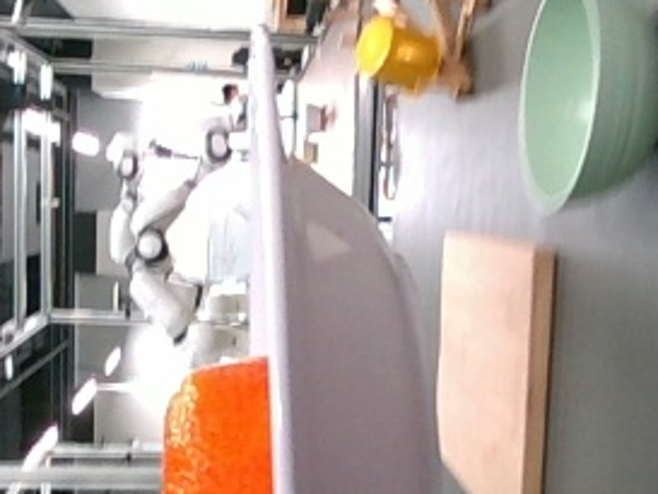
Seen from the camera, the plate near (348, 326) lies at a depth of 178 mm.
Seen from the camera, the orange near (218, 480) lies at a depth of 201 mm.
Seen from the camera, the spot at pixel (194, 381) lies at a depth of 219 mm.
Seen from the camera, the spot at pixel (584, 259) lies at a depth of 631 mm.
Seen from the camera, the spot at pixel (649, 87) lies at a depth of 495 mm.
